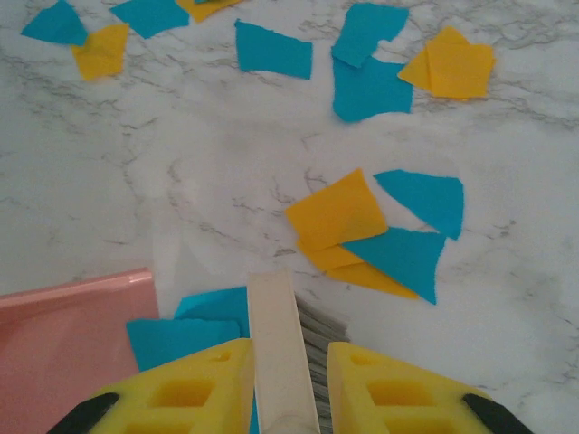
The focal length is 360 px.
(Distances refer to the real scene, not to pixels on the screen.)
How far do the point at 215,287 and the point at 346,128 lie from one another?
0.150 metres

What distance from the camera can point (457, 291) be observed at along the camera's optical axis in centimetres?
23.0

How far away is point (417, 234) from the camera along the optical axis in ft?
0.793

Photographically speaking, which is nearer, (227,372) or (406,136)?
(227,372)

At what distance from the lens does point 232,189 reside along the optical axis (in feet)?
0.850

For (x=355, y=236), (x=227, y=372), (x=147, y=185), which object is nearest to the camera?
(x=227, y=372)

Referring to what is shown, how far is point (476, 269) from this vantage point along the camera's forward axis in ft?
0.767

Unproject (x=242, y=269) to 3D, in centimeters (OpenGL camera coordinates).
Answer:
(-3.1, -3.4, -24.2)

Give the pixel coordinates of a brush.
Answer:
(276, 330)

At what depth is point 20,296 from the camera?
0.240 meters

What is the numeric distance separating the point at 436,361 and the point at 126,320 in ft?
0.660

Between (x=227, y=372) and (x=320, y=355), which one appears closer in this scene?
(x=227, y=372)

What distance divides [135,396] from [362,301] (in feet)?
0.612

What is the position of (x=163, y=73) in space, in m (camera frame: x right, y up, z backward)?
(-0.104, 0.120, -0.291)

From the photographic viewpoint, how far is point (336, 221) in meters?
0.246

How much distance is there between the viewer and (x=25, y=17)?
0.316 metres

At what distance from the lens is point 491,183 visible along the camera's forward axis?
9.85 inches

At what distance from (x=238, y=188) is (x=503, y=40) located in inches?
9.59
